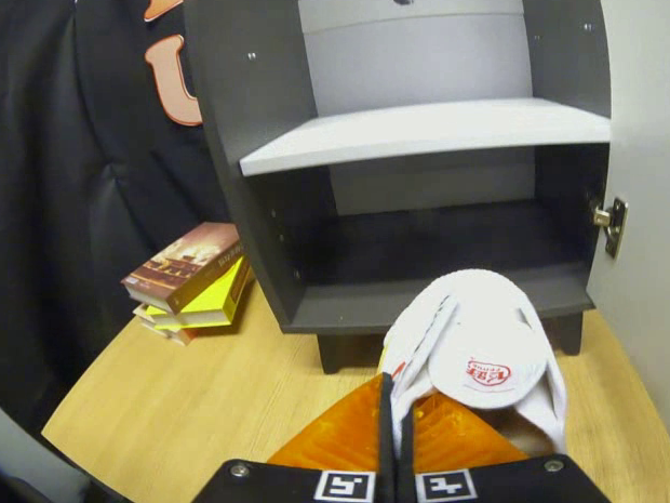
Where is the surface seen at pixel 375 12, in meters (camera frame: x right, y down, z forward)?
(0.042, -0.408, 0.412)

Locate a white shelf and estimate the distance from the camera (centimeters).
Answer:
(420, 133), 28.1 centimeters

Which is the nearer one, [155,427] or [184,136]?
[155,427]

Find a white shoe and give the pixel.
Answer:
(477, 347)

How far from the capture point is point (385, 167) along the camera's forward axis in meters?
0.54

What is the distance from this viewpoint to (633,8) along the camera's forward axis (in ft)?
0.37

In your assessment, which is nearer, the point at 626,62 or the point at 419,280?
the point at 626,62

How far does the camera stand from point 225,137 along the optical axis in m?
0.28

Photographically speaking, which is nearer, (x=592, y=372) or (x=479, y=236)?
(x=592, y=372)

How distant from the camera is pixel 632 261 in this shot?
0.21 meters

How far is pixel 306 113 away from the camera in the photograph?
46.9 centimetres

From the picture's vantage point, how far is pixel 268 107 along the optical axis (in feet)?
1.16

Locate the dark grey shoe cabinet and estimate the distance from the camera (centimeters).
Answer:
(248,77), 30.9 centimeters

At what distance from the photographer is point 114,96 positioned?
2.554 feet

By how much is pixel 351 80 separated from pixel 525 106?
0.882ft

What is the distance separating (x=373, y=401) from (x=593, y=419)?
0.34m

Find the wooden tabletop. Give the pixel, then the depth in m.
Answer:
(183, 400), 0.439 m

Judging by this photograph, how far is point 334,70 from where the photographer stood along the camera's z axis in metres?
0.48

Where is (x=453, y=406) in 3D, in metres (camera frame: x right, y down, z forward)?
(0.039, 0.064, 0.110)

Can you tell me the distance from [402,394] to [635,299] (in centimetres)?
23.3

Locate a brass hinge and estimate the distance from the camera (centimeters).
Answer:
(613, 225), 23.7 centimeters

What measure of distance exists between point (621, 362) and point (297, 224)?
45.7 cm
